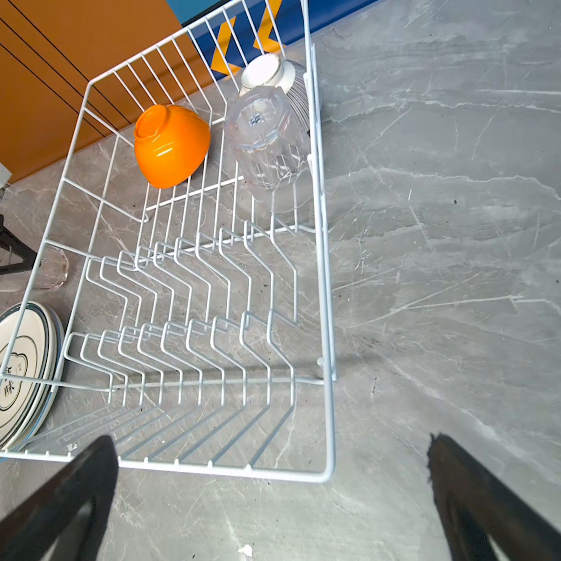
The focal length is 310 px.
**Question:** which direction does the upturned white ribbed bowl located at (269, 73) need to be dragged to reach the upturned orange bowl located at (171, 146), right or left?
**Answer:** Left

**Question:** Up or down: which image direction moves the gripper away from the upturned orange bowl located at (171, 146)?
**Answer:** Down

